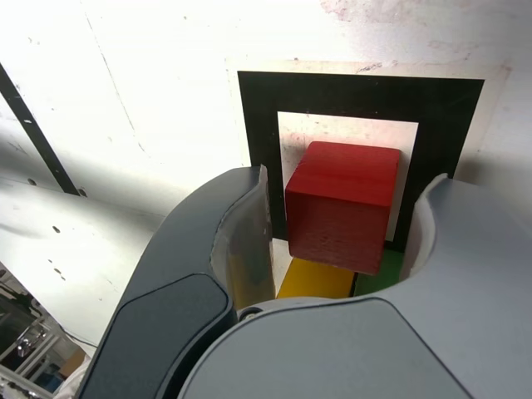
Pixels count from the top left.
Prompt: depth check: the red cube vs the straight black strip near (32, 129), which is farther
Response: The straight black strip

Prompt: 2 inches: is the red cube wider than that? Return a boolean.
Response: False

